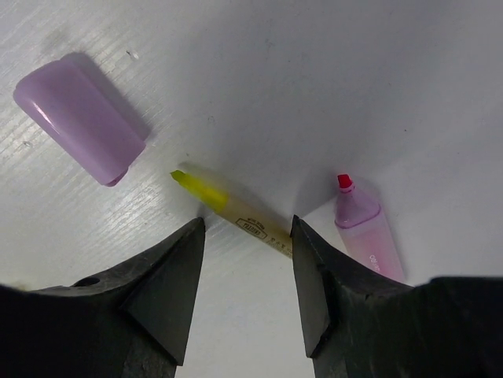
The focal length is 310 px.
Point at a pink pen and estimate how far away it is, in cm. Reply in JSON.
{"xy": [365, 228], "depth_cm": 14.8}
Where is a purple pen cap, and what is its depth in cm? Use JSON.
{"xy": [78, 118], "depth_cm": 10.1}
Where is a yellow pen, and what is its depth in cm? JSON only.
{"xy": [236, 209], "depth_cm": 14.2}
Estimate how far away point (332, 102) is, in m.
0.13
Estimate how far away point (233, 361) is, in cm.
21.6
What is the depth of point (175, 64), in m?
0.11
